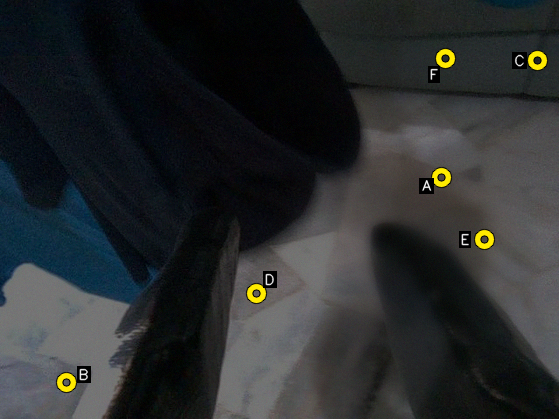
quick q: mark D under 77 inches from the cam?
yes
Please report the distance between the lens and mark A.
34.9 inches
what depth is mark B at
33.2 inches
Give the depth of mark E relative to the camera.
31.0 inches
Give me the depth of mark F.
35.5 inches
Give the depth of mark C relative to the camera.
32.8 inches
